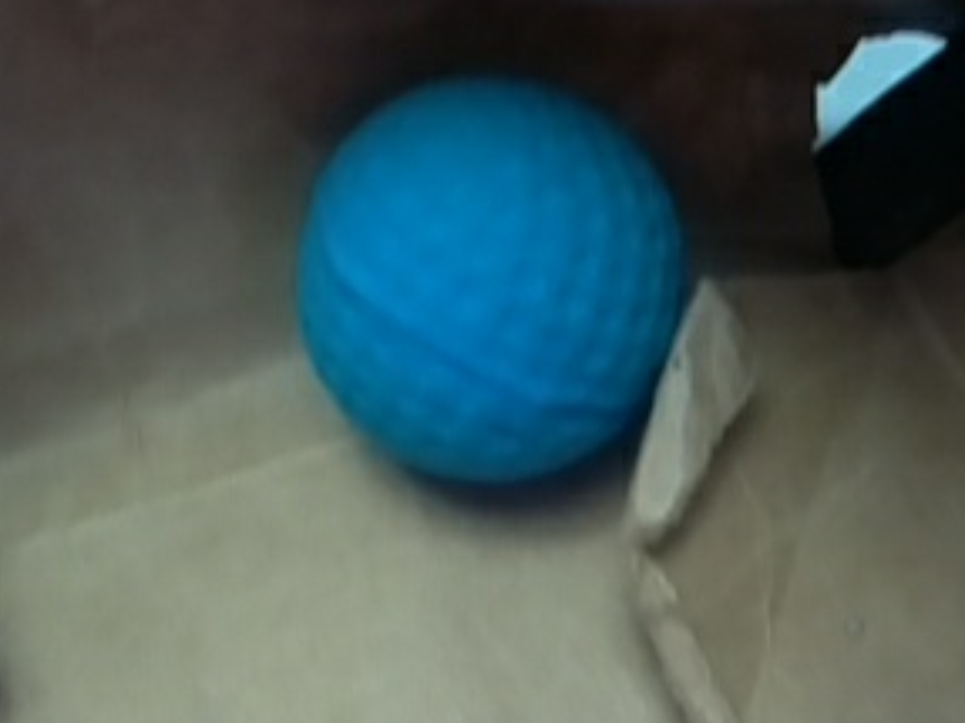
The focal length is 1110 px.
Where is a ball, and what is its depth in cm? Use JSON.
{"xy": [489, 253], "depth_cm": 9.8}
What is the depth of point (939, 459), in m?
0.121
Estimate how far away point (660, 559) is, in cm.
11.0
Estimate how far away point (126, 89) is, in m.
0.113
